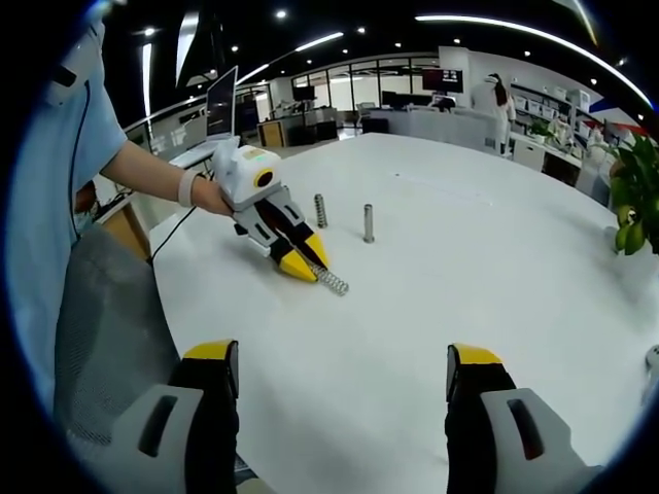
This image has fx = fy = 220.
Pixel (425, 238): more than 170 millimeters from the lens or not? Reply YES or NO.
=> YES
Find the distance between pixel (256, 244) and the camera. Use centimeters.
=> Around 25.2 centimeters
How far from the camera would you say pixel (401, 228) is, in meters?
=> Around 0.342 meters
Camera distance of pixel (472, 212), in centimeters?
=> Around 36.9 centimeters
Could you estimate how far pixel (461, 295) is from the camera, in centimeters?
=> Around 22.6 centimeters
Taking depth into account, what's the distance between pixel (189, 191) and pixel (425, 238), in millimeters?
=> Around 358 millimeters
